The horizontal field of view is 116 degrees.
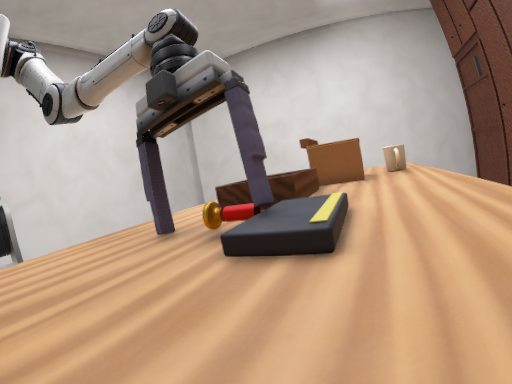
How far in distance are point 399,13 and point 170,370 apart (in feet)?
12.876

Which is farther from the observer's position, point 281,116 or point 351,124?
point 281,116

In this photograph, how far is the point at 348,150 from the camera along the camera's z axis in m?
0.520

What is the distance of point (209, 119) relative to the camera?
3822 millimetres

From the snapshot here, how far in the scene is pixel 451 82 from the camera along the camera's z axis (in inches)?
91.23

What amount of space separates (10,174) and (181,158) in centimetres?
255.0

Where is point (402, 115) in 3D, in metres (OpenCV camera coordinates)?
(1.832, -0.956, 2.687)

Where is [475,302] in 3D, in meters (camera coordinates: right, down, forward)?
(0.078, 0.039, 0.059)

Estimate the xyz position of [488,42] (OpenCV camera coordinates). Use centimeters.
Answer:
(188.7, -121.3, 115.2)

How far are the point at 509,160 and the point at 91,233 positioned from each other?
403.8 centimetres

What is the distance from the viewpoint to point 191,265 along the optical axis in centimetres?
17.1

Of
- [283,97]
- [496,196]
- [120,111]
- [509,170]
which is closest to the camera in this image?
[496,196]

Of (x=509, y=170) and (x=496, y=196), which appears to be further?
(x=509, y=170)

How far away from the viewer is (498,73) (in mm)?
1179

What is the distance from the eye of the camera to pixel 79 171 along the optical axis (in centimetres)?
221.5

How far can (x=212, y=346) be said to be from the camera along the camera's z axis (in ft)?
0.252

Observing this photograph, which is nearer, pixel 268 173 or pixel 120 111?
pixel 120 111

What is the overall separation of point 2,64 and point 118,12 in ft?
7.289

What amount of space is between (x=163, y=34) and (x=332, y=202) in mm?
288

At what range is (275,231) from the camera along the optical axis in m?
0.160

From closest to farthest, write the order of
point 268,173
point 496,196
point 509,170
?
point 496,196 < point 509,170 < point 268,173

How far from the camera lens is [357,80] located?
9.345 feet

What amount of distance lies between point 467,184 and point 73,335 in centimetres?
39.5
